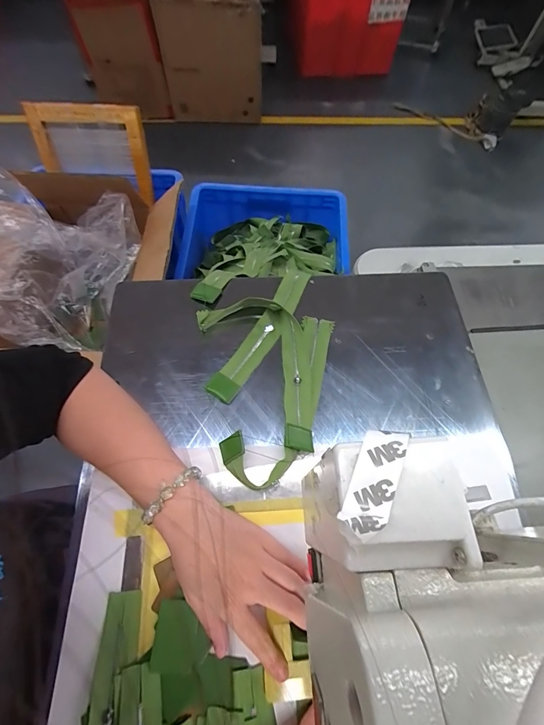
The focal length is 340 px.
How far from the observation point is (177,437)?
14.74 inches

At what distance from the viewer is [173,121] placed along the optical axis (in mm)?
1860

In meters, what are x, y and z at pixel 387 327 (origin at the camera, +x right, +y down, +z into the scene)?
(0.149, -0.045, 0.433)

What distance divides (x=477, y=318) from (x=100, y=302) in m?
0.765

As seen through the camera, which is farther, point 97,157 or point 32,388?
point 97,157

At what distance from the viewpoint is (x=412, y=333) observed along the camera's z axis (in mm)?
428

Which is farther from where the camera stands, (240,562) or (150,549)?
(150,549)

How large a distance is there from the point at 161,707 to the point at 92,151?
0.993 meters

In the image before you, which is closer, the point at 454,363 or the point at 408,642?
the point at 408,642

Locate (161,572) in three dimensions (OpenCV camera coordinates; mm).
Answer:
(-105, 199, 319)

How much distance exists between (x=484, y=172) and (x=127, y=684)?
2432 millimetres

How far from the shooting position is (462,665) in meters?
0.096

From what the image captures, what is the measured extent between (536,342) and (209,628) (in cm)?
49.8

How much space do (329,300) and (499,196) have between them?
203.4cm

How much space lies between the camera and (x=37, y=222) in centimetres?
70.6

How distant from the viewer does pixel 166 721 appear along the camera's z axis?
0.270m

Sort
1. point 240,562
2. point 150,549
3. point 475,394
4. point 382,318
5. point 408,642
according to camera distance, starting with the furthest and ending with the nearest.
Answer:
point 382,318
point 475,394
point 150,549
point 240,562
point 408,642

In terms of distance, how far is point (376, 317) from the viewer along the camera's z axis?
43.7cm

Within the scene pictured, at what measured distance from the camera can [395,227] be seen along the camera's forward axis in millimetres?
1867

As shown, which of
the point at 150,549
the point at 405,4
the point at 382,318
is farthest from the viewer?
the point at 405,4

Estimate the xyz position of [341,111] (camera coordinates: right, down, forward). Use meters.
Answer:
(0.404, -1.465, 1.961)

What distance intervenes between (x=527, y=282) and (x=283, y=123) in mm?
1892

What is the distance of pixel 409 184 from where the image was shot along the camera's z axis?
6.103ft
